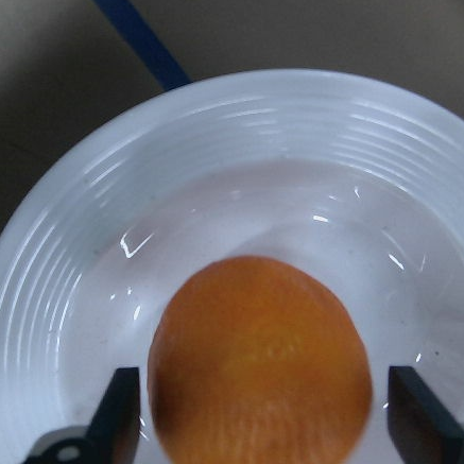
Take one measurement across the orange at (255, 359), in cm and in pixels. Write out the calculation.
Real size ≈ 6.4 cm
Edge pixels: (149, 359), (366, 359)
Apparent size = 366 - 149 = 217 px
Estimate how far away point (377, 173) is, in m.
0.17
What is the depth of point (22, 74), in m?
0.18
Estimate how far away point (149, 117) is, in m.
0.16
